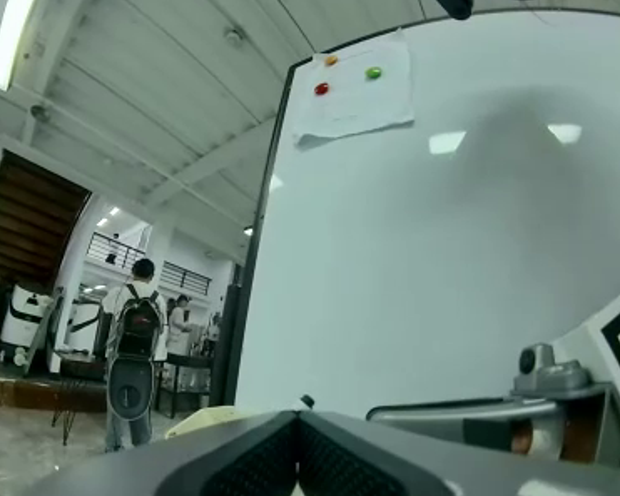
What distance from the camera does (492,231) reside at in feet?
0.74

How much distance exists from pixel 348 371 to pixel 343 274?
107 millimetres

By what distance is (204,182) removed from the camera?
9.171ft

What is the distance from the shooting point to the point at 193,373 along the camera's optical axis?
2922 mm

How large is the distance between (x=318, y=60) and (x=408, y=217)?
1.425 ft

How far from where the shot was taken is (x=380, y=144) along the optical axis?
0.33 m

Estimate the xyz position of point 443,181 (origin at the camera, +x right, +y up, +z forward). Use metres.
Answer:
(0.149, 0.079, 0.269)

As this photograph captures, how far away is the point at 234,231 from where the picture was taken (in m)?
3.60

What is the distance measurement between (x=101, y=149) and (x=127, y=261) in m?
1.53

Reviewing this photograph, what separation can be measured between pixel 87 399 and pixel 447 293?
343.6cm

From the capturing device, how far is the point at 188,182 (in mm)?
2617

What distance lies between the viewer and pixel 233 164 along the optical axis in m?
2.47

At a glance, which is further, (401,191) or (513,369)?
(401,191)

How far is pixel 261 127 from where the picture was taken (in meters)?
1.99

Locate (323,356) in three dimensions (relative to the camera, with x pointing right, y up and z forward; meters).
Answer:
(0.015, -0.118, 0.256)

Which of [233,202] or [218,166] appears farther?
[233,202]

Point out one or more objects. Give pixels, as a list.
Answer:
- backpack (137, 326)

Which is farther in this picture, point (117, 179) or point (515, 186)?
point (117, 179)
